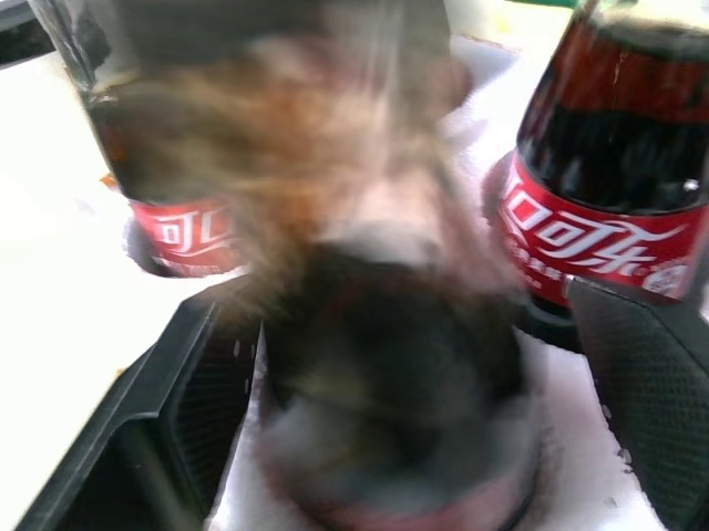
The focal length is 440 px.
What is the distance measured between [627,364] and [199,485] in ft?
0.239

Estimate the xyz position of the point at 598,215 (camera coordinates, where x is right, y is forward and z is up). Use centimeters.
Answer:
(6.0, 10.6, 1.2)

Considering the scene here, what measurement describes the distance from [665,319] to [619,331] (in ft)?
0.036

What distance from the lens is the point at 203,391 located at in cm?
6.6

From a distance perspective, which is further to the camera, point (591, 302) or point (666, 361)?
point (591, 302)

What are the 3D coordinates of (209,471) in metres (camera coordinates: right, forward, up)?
(-0.023, 0.070, -0.033)

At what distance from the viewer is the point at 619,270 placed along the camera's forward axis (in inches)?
4.36

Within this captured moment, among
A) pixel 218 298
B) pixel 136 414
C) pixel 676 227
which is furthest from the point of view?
pixel 676 227

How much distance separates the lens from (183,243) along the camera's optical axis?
0.415ft

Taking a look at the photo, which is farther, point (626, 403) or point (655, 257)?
point (655, 257)

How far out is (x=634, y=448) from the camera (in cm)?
7.2

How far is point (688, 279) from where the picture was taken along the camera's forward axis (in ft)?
0.375

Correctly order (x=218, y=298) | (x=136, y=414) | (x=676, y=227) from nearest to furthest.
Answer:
(x=136, y=414), (x=218, y=298), (x=676, y=227)

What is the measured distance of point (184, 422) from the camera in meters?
0.061

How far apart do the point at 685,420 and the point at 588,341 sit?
0.028m

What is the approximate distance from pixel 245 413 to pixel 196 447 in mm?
21

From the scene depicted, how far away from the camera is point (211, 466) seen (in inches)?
2.74

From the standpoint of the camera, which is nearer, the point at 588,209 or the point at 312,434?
the point at 312,434

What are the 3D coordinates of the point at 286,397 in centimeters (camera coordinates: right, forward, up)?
(-1.3, 8.9, -2.7)

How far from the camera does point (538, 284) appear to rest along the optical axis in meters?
0.123

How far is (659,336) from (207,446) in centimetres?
7.2

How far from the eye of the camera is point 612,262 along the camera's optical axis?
11.0 cm
